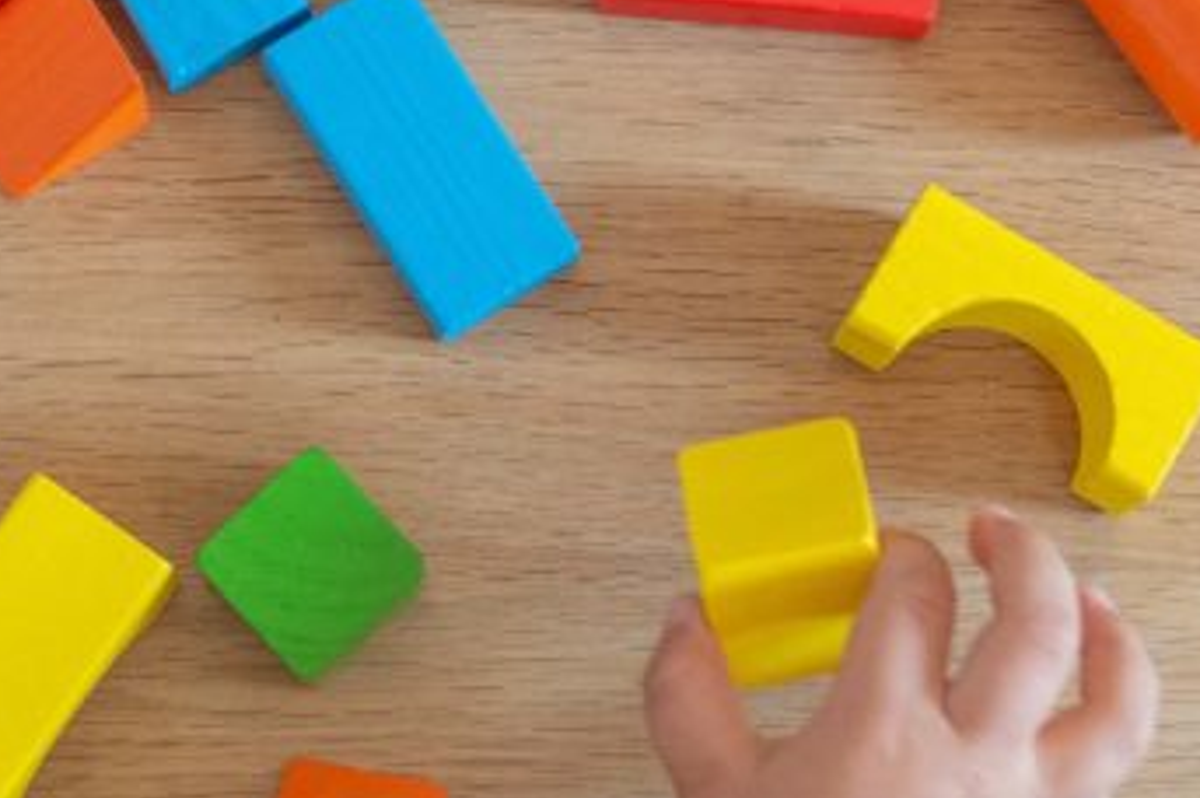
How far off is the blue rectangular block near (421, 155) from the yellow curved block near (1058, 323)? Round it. ~11 cm
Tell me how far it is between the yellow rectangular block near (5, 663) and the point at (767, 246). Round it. ~15 cm
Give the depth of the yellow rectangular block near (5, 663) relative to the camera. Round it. ~55 cm
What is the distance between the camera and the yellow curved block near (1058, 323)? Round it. ~55 cm
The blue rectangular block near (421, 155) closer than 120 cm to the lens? yes
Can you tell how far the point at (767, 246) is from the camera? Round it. ~57 cm
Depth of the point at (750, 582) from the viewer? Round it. ~52 cm
